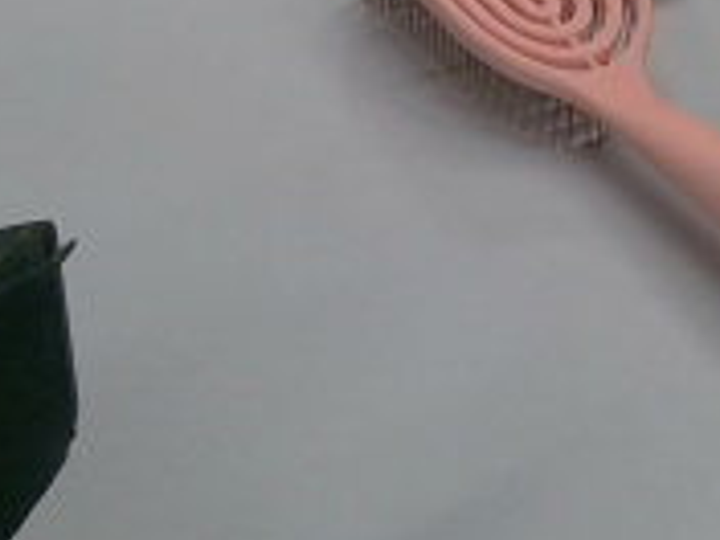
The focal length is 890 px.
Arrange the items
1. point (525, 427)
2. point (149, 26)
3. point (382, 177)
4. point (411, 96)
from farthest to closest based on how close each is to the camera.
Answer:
point (149, 26) → point (411, 96) → point (382, 177) → point (525, 427)

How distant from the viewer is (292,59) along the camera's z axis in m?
0.297

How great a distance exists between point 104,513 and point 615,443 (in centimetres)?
10.5

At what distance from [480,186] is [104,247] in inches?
4.10

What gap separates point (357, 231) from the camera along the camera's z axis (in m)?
0.237

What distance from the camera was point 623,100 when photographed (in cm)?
24.9

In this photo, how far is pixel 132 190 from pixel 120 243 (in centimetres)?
2.1

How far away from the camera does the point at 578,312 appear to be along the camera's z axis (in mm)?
220

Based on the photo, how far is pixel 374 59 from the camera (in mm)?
301

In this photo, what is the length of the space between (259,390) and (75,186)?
86 mm

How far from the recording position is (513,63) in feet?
0.820

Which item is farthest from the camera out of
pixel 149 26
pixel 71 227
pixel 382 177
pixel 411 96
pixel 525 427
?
pixel 149 26

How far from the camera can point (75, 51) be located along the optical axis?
291 millimetres

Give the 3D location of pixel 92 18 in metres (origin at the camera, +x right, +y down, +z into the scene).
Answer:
(-0.093, -0.088, 0.308)

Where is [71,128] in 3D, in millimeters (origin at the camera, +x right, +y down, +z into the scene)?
(-84, -42, 262)

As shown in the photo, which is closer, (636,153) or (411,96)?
(636,153)

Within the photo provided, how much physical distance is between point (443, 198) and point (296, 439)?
0.089 m

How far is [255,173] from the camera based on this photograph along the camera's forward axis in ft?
0.825

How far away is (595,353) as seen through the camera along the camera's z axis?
0.210 meters

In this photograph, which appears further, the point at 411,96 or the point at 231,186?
the point at 411,96

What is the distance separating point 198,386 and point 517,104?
0.477ft

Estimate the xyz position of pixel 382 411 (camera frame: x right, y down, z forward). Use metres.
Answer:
(0.005, 0.030, 0.195)

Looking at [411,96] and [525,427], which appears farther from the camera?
[411,96]
